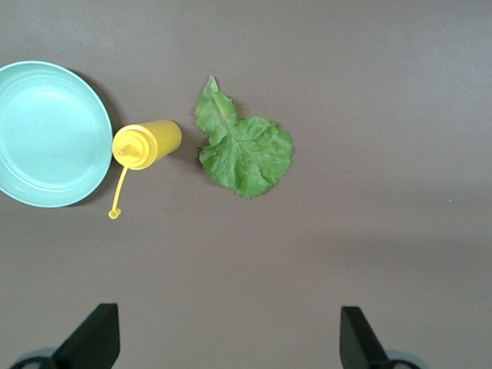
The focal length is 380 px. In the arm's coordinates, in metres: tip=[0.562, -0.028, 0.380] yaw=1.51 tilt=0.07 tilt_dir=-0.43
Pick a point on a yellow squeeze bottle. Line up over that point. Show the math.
Yellow squeeze bottle: pixel (139, 145)
Spot straight below the gripper: (254, 171)
Offset right in the picture ≈ -0.111 m
Offset up in the picture ≈ 0.051 m
Picture right, in the arm's axes = (cos(yaw), sin(yaw)) = (cos(1.51), sin(1.51)) = (0.061, 0.998)
Picture up, in the arm's axes = (-sin(yaw), cos(yaw)) = (-0.998, 0.061)
Move = offset right × picture right + offset up × picture up = -0.111 × (0.061, 0.998) + 0.051 × (-0.998, 0.061) = (-0.058, -0.108) m
Goal = tip + move = (0.562, -0.028) + (-0.058, -0.108) = (0.504, -0.136) m
Length of the move = √((-0.058)² + (-0.108)²) = 0.123 m
Lined up before the move (within 0.02 m)? 0.123 ≥ 0.02, so no
